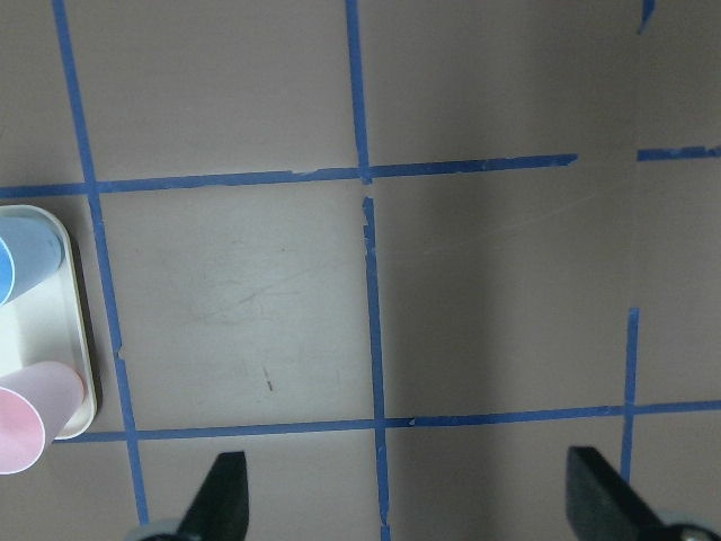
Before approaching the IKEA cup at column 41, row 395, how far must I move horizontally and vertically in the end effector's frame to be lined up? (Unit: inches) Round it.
left by 11 in, down by 3 in
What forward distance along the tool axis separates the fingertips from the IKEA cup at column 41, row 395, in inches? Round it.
about 10 in
